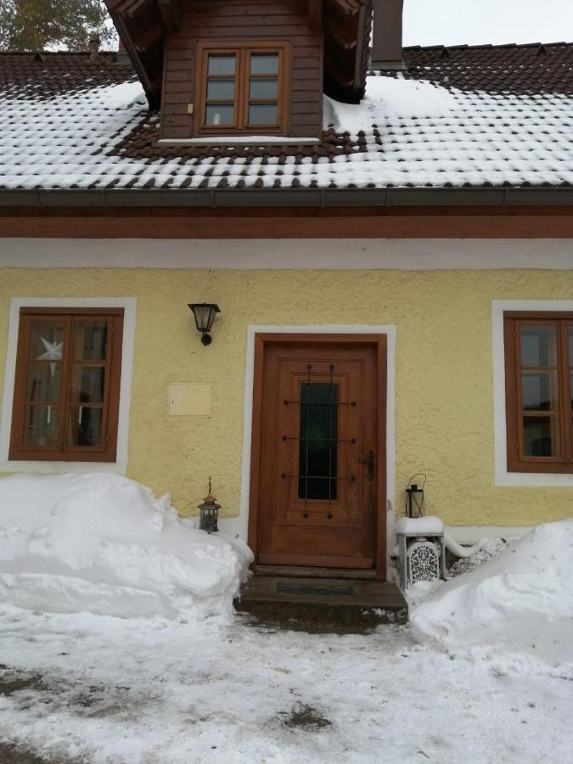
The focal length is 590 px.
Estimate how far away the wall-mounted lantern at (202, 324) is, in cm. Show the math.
Edges: (193, 303), (208, 345)
Real span ≈ 38.4 cm
Apparent span = sqrt((208 - 193)^2 + (345 - 303)^2) = 45 px
Depth = focal length * real span / apparent span = 590 * 38.4 / 45 = 503.5 cm
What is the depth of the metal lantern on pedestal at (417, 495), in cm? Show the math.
Edges: (416, 473), (413, 518)
Real span ≈ 36.7 cm
Apparent span = sqrt((416 - 413)^2 + (518 - 473)^2) = 45 px
Depth = focal length * real span / apparent span = 590 * 36.7 / 45 = 481.2 cm
